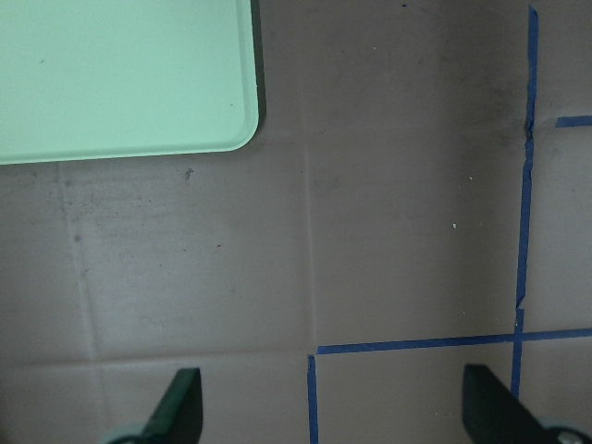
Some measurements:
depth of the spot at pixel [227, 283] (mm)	465
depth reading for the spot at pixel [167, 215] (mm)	447
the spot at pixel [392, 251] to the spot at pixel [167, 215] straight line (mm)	241
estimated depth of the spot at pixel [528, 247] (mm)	467
